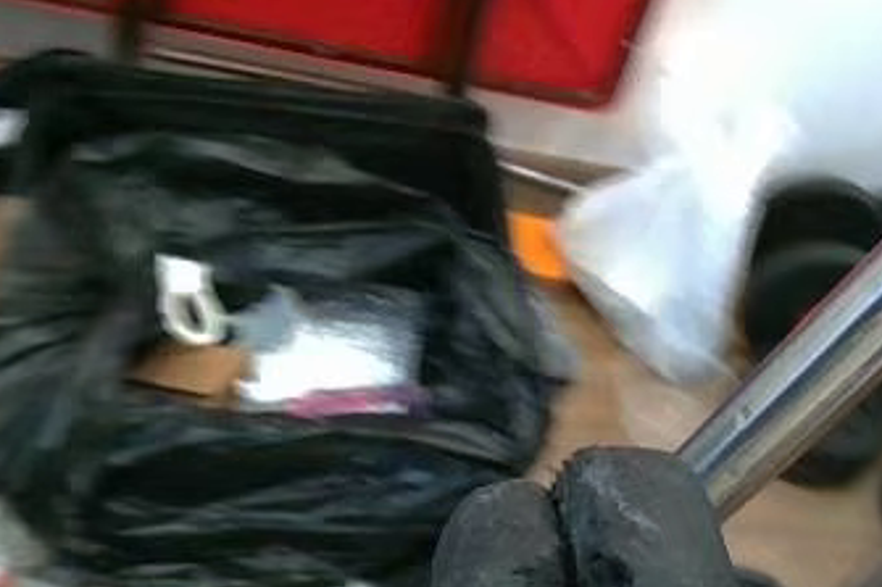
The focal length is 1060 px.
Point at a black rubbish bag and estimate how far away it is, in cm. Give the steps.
Position in the image: (319, 190)
Edge pixels: (231, 582), (290, 85)
Apparent span = sqrt((290 - 231)^2 + (582 - 85)^2) = 500 px
Real span: about 44.6 cm
Distance from the camera = focal length * real span / apparent span = 1060 * 44.6 / 500 = 94.6 cm
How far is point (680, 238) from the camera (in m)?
1.240
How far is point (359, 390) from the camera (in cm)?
95.3
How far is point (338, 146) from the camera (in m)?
1.001
